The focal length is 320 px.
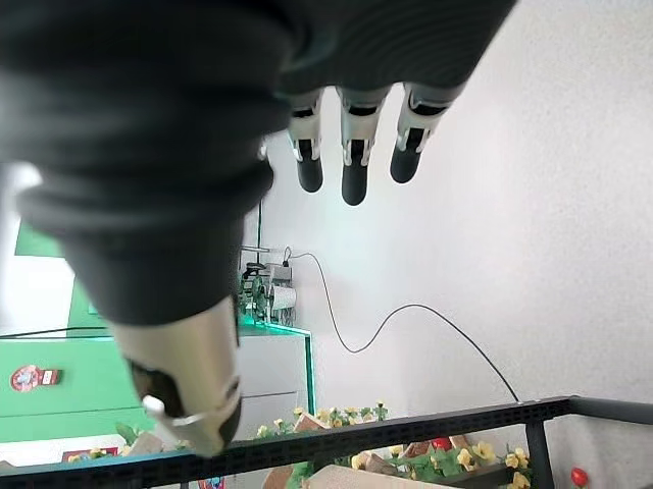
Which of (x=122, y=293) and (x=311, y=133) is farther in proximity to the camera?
(x=311, y=133)

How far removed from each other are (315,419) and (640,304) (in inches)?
29.19

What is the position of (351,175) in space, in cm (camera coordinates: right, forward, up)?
(2.3, 17.9, 4.7)

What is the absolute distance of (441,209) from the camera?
41.96 inches

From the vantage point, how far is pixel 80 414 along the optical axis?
158.0 cm

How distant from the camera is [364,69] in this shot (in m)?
0.074

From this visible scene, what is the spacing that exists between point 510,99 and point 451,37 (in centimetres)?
99.6

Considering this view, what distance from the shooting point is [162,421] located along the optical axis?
3.08 inches

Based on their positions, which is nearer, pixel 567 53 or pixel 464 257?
pixel 567 53

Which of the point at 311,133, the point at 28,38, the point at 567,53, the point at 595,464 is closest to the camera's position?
the point at 28,38

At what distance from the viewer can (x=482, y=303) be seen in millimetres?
878

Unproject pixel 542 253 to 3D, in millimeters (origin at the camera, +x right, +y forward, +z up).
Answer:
(527, 738, 16)

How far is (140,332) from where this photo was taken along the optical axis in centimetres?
6.4

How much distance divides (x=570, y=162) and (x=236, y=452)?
0.844m

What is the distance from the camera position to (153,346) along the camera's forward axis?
0.066 meters

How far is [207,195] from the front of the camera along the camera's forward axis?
0.054 m

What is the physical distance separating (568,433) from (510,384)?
5.71 inches

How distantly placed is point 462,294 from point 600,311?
13.52 inches

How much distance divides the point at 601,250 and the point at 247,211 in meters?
0.811

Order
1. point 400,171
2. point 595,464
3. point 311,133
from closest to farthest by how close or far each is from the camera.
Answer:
point 311,133 < point 400,171 < point 595,464

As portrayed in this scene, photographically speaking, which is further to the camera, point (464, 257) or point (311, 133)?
point (464, 257)

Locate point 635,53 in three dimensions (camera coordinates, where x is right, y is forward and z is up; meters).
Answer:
(0.612, 0.591, 0.390)

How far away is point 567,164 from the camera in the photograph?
0.702 metres
